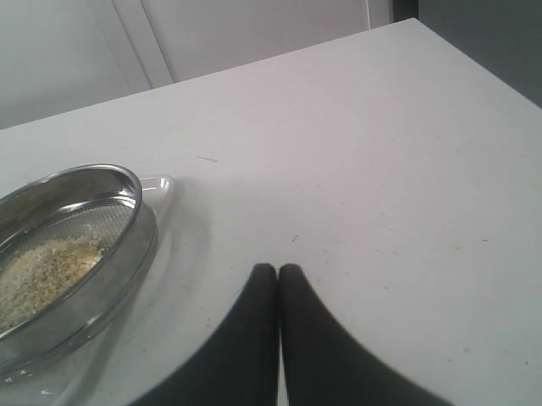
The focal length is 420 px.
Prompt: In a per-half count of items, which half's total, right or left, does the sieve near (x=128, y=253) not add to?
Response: right

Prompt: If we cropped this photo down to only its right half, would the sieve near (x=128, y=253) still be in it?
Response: no

